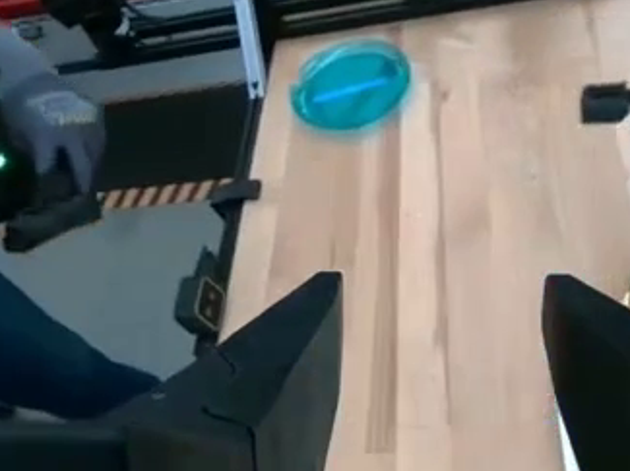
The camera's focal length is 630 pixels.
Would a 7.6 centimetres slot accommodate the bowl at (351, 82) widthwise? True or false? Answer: false
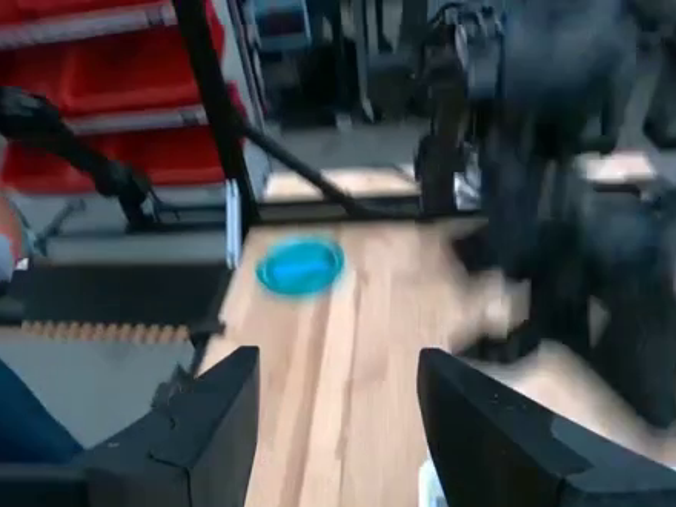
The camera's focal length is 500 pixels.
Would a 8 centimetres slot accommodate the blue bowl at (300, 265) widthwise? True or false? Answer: false
